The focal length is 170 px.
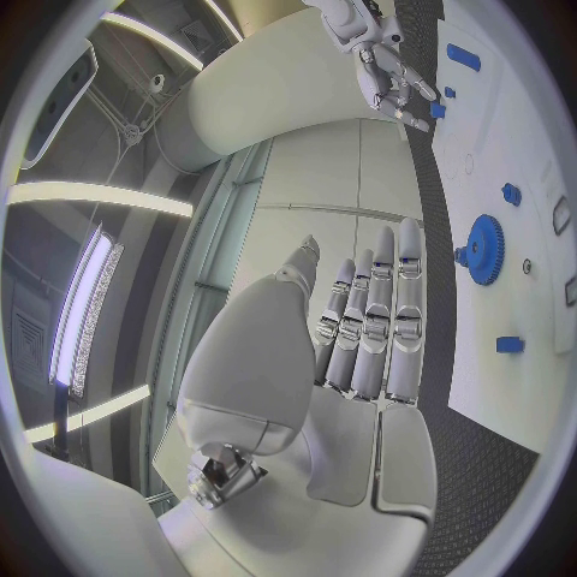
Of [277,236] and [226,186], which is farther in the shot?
[226,186]

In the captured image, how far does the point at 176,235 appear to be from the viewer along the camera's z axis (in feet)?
5.217

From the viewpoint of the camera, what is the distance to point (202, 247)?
1713 millimetres

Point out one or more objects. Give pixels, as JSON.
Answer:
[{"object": "gear", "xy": [487, 249]}]

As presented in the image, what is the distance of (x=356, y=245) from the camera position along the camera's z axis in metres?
1.053

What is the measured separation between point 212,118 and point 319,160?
3.715ft

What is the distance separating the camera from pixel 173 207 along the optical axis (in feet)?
4.397

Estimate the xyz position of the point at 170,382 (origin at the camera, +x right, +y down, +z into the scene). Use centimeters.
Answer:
(-147.2, 90.3, 152.9)

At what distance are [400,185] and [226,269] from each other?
172.8 centimetres

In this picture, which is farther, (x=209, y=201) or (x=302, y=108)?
(x=209, y=201)

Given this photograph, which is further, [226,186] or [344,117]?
[226,186]

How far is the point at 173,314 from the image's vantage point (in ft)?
5.010

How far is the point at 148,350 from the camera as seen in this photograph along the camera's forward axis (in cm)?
134.4

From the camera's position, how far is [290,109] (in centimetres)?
119.2

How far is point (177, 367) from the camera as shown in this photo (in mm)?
1600

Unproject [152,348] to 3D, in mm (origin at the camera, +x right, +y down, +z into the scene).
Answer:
(-1512, 505, 1342)

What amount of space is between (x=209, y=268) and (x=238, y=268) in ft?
1.966

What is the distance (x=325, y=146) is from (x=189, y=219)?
61.83 inches
